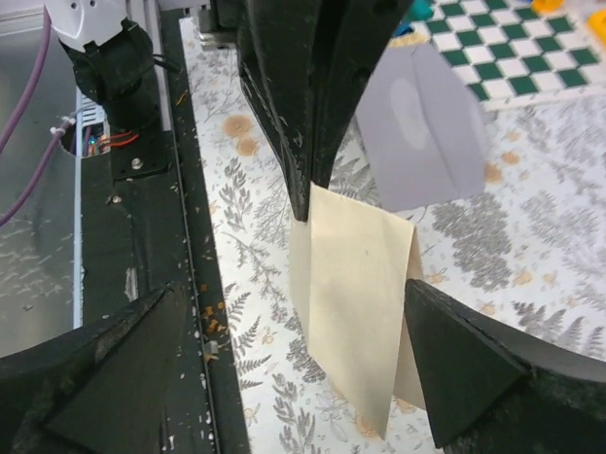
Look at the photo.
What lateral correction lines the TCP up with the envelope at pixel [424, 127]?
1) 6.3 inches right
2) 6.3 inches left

1

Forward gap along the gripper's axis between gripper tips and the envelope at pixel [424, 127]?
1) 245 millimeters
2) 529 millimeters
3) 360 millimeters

3

